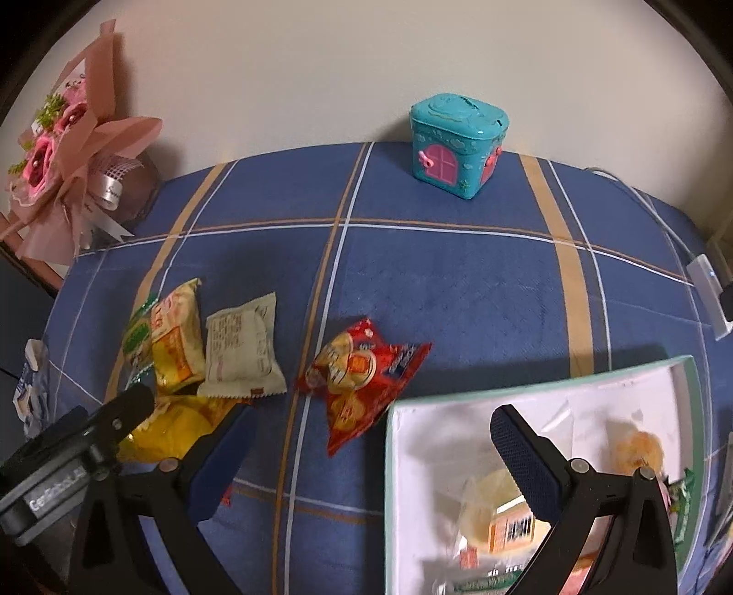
Is it the case that the teal house-shaped box at pixel (458, 142) lies farther from the camera than the red foil snack bag at pixel (362, 371)? True or false?
true

Pick the nearer of the point at (311, 387) and the point at (189, 222).
Looks like the point at (311, 387).

what depth is the point at (391, 286) at
No need to be exact.
The depth is 0.21 m.

How much more remote from the camera is the point at (303, 181) than the point at (584, 281)? No need to be exact.
My estimate is 0.09 m.

What's the 3D distance the red foil snack bag at pixel (362, 371) to the teal house-shaped box at pixel (458, 142)? No need to be exact.
approx 0.20 m

